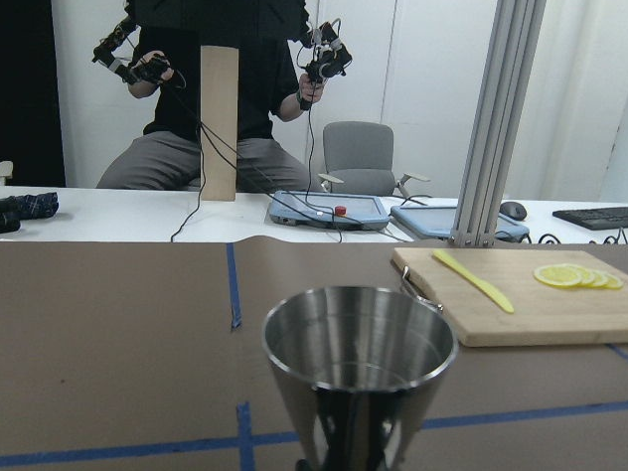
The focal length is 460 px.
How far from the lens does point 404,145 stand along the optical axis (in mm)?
2744

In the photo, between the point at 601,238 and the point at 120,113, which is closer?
the point at 601,238

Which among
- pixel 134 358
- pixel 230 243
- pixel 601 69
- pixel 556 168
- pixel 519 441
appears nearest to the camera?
pixel 519 441

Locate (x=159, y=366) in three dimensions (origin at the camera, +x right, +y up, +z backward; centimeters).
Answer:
(-13.6, -11.6, -40.8)

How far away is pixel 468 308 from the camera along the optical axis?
520 mm

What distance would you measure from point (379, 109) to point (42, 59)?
1686 millimetres

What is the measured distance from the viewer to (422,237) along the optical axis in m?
1.087

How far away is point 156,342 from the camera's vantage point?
442 millimetres

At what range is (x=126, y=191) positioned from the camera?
1.301 m

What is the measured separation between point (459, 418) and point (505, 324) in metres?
0.156

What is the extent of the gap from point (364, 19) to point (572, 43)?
1110 millimetres

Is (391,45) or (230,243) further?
(391,45)

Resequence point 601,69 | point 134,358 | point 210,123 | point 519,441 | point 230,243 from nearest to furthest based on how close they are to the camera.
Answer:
1. point 519,441
2. point 134,358
3. point 230,243
4. point 210,123
5. point 601,69

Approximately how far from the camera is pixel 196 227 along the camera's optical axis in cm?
106.7

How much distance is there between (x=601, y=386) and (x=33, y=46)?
241.8cm

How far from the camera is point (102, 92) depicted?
7.396 feet

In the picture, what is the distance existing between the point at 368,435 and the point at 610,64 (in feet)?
8.730

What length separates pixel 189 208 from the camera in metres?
1.200

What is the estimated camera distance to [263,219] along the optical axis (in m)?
1.158

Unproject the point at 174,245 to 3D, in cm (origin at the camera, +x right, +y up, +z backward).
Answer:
(-20.4, -1.5, -67.7)

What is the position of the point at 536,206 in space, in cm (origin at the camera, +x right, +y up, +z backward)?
(73.7, 9.7, -153.1)

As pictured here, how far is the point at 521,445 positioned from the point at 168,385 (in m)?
0.285
